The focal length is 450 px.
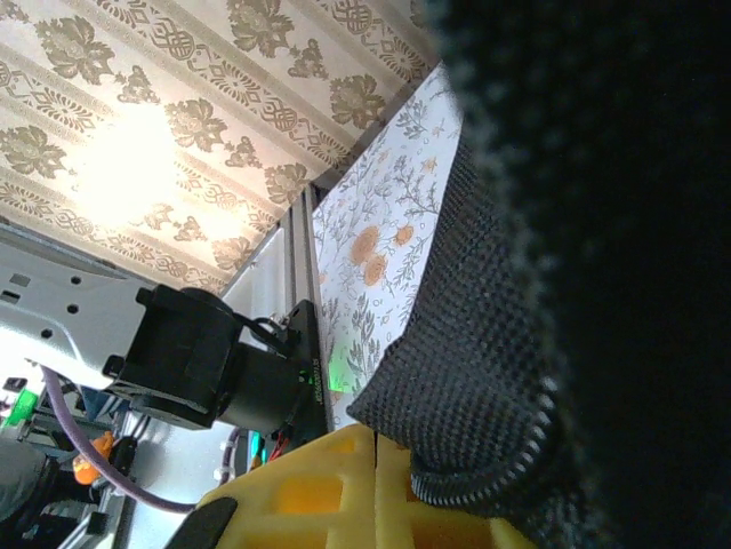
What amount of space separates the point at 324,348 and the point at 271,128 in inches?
11.95

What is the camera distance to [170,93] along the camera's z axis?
503 mm

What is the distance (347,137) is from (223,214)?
201 mm

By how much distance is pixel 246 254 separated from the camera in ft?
2.172

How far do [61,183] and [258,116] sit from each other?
0.260 meters

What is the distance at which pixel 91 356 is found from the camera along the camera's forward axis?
0.256 meters

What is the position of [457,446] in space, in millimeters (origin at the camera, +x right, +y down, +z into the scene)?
(12, 22, 58)

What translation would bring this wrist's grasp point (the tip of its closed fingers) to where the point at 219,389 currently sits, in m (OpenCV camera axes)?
(-0.103, 0.043, 0.212)

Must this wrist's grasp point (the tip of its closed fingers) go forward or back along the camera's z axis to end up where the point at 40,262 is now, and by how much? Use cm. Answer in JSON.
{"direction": "forward", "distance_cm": 16.2}

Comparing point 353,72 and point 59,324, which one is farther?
point 353,72

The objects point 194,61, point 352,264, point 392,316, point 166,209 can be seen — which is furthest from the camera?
point 166,209

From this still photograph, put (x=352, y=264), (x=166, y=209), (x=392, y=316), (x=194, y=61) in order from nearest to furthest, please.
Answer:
(x=392, y=316)
(x=352, y=264)
(x=194, y=61)
(x=166, y=209)

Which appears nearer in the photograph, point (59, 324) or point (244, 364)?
point (59, 324)

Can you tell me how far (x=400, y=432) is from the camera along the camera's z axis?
6.7 centimetres

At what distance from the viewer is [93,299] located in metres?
0.267

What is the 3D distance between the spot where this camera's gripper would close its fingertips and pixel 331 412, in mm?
255

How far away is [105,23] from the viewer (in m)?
0.450

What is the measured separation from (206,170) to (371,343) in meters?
0.365

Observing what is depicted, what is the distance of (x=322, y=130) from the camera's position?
55.9 centimetres

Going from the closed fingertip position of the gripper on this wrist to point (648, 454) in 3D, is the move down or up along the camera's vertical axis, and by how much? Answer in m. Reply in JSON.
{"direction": "up", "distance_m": 0.017}

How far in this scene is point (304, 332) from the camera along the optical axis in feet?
1.338

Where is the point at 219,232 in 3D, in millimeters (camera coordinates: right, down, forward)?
(-211, -58, 630)

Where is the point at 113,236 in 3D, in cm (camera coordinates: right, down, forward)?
(-34.8, -5.2, 60.4)

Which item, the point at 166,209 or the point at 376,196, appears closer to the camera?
the point at 376,196

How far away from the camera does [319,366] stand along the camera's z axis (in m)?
0.376

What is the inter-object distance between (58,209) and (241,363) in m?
0.409

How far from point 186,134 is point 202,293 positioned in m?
0.302
